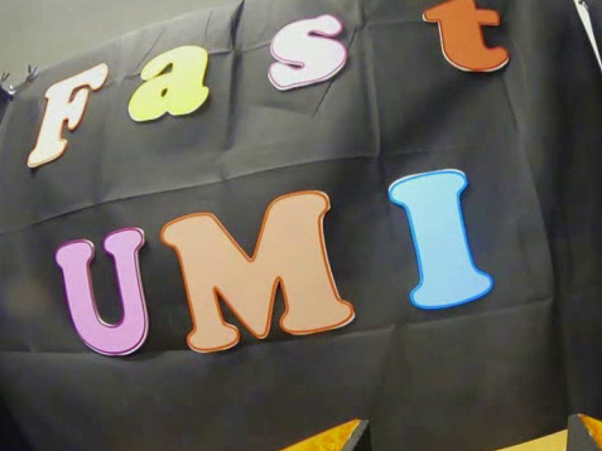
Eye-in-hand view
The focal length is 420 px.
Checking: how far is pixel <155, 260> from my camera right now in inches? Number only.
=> 35.5
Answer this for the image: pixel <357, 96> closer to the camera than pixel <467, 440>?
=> No.
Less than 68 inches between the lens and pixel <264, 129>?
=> Yes.
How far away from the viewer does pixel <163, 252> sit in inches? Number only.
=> 35.6
